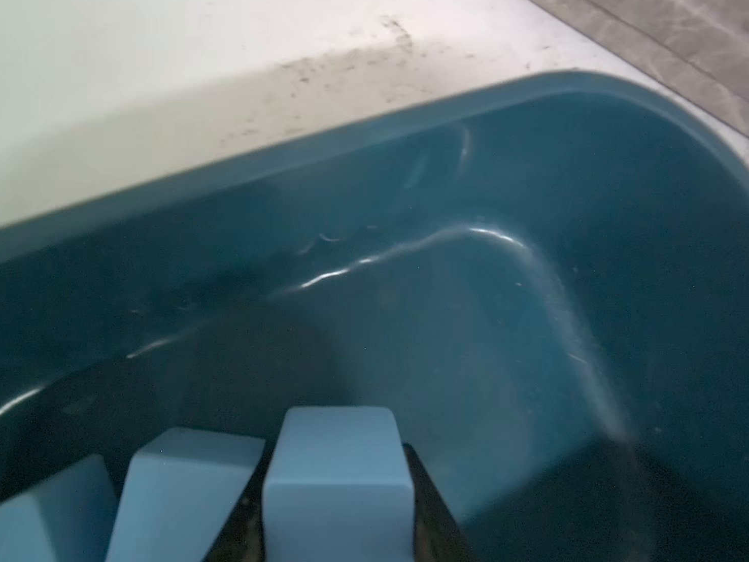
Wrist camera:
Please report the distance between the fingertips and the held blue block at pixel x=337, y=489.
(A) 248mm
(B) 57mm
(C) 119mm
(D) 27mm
(D)
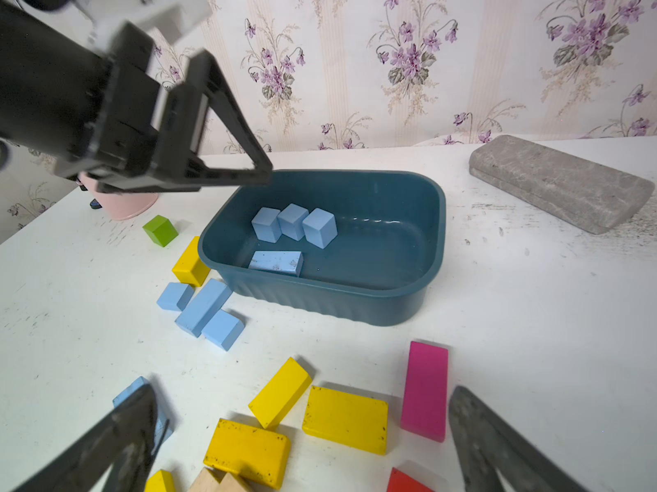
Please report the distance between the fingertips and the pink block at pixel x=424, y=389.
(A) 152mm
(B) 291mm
(A)
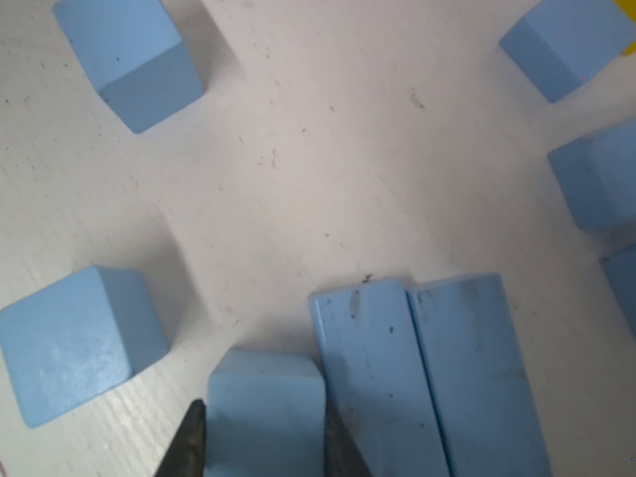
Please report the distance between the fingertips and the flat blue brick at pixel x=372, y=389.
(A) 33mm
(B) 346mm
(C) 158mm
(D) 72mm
(A)
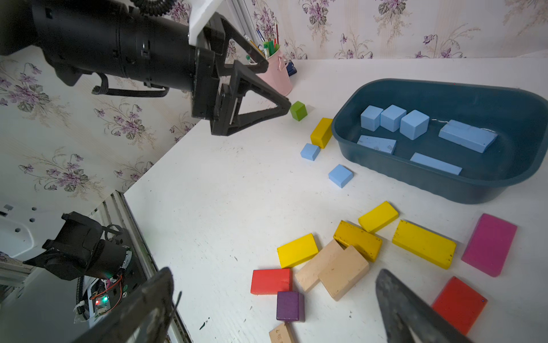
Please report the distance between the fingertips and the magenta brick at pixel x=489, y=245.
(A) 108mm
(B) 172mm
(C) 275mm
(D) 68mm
(C)
